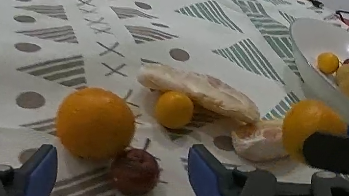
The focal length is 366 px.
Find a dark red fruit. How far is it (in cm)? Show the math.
Location: (134, 171)
Endpoints: (116, 189), (154, 157)
Size in the image = √((154 − 116)² + (189 − 157)²) = 50 px
Physical size ≈ 2.6 cm
Depth = focal length × physical size / size in the image = 366 × 2.6 / 50 = 19.0 cm
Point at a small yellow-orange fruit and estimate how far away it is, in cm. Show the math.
Location: (173, 109)
Endpoints: (155, 102), (192, 118)
Size in the image = √((192 − 155)² + (118 − 102)²) = 40 px
Physical size ≈ 2.6 cm
Depth = focal length × physical size / size in the image = 366 × 2.6 / 40 = 23.8 cm
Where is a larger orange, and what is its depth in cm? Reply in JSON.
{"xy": [95, 123], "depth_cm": 17.7}
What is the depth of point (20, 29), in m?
0.28
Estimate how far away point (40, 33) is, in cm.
28.1
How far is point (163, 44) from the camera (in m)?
0.31
